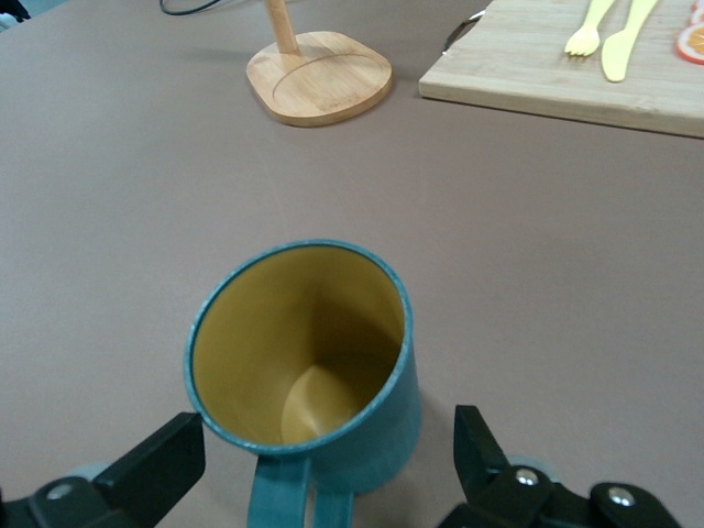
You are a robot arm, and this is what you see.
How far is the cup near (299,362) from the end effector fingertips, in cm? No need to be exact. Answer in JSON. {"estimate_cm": 7}
